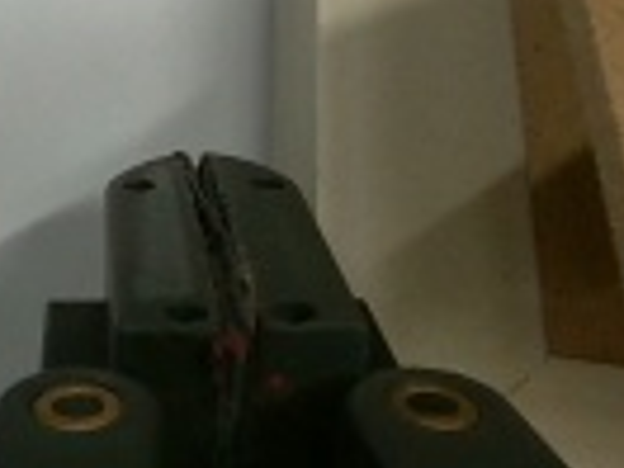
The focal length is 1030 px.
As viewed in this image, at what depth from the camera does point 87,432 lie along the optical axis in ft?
0.230

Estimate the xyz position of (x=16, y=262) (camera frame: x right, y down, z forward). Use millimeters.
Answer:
(-33, 3, 112)

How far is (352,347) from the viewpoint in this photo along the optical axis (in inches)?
3.22

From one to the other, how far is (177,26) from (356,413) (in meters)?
0.073

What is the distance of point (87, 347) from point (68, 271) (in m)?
0.028

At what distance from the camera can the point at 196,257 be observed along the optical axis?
0.294 ft

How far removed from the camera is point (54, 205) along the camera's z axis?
0.381 ft

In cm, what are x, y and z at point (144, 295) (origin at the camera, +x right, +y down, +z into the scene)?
(-1.4, 0.5, 8.3)

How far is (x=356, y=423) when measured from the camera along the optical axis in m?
0.074

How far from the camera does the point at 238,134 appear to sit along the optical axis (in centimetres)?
12.1

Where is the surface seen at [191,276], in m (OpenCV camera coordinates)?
(-0.010, 0.004, 0.087)

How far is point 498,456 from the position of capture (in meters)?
0.072

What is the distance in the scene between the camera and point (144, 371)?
0.080 meters

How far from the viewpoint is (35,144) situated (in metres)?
0.119
